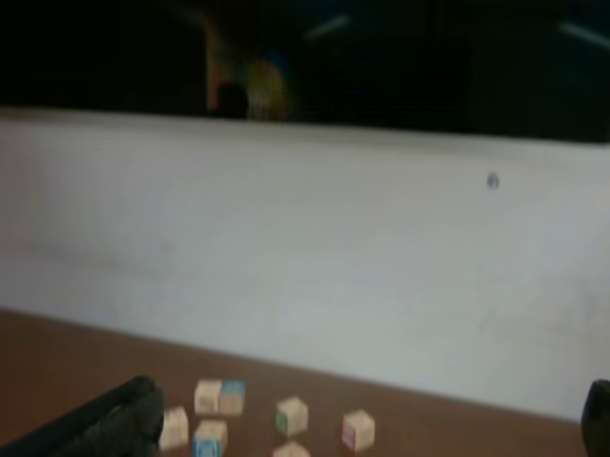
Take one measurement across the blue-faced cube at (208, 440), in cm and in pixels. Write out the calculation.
Actual size ~ 3.6 cm
Opposite edges: (192, 440), (226, 440)
Size in the image = 226 - 192 = 34 px
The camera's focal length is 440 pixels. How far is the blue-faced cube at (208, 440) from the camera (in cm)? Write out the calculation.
Depth = focal length * actual size / size in the image = 440 * 3.6 / 34 = 46.6 cm
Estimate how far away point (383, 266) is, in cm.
66.9
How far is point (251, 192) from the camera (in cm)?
70.1
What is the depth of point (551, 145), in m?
0.584
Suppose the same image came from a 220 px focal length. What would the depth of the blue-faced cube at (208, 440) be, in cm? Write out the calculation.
Depth = focal length * actual size / size in the image = 220 * 3.6 / 34 = 23.3 cm
